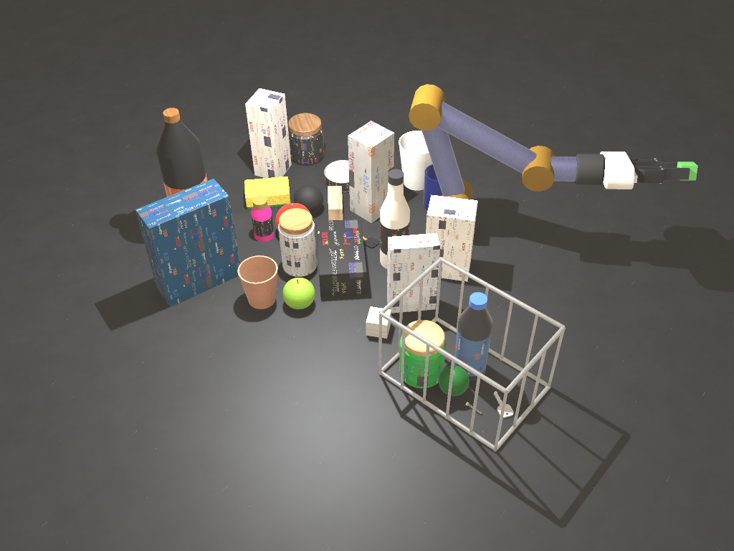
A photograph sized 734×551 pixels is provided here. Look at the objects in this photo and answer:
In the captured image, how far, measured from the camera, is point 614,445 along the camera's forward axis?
4.535 ft

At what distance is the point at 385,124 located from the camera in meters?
2.060

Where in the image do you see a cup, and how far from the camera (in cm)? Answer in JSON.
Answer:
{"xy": [258, 273], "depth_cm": 162.1}

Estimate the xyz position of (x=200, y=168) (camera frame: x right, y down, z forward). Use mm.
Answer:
(-338, -217, 1631)

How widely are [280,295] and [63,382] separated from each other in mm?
443

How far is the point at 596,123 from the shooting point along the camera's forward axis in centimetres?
205.7

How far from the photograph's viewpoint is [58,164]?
6.403 ft

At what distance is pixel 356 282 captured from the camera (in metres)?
1.612

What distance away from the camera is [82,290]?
1.653 m

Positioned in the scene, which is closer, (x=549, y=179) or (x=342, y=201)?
(x=549, y=179)

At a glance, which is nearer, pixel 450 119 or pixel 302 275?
pixel 450 119

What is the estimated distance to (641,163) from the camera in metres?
1.559

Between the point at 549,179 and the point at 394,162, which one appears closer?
the point at 549,179

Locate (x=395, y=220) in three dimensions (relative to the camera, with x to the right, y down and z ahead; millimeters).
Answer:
(56, -108, 1589)

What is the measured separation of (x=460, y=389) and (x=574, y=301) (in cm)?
35.1

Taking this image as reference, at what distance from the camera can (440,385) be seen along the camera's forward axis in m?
1.440

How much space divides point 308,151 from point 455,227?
0.506m

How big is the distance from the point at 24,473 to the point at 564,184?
1.286m

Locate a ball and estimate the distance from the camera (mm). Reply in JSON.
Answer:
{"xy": [309, 197], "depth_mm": 1768}
